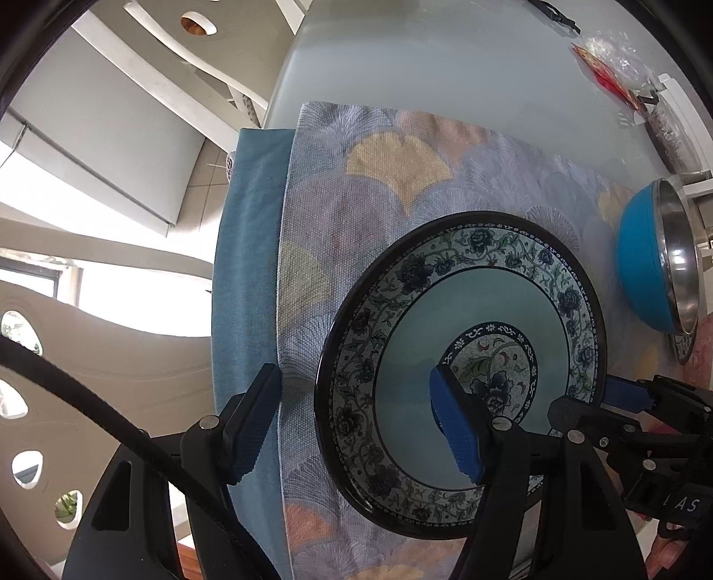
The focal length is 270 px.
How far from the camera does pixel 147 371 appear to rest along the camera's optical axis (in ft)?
0.766

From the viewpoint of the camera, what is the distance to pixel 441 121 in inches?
5.62

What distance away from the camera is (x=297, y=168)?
0.137 m

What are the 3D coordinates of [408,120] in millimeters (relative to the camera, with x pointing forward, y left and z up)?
(142, -35, 109)

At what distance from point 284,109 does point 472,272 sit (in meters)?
0.166

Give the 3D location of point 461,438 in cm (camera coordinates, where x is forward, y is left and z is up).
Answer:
(7.7, -3.7, -4.7)

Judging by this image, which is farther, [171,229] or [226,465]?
[171,229]

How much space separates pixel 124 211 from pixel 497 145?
39.30 inches

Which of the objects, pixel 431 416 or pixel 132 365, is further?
pixel 132 365

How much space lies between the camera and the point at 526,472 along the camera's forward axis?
5.0cm

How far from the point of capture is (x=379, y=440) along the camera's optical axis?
0.399ft

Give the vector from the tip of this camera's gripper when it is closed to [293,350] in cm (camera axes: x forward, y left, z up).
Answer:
(0.2, 2.8, 0.8)

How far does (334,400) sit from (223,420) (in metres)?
0.055

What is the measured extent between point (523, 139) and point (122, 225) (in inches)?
41.32

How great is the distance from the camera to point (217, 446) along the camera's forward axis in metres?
0.066

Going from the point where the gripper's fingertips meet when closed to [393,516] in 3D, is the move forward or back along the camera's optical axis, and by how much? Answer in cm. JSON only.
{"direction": "back", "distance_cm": 2.6}

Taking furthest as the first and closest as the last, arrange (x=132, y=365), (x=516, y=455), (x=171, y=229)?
1. (x=171, y=229)
2. (x=132, y=365)
3. (x=516, y=455)

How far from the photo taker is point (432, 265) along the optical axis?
12.4cm

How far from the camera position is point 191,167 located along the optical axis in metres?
0.879

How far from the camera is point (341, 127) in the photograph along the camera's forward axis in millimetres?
139

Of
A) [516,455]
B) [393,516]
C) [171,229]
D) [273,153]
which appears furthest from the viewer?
[171,229]

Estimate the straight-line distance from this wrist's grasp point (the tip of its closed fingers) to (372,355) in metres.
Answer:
0.014

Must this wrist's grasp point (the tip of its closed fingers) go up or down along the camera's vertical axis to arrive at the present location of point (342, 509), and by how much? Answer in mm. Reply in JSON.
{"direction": "down", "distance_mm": 91}

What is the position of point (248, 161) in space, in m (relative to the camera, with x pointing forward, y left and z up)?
(0.138, 0.060, 0.079)

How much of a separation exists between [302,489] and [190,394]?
0.240 metres

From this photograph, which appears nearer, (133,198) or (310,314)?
(310,314)

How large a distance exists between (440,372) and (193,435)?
3.84 inches
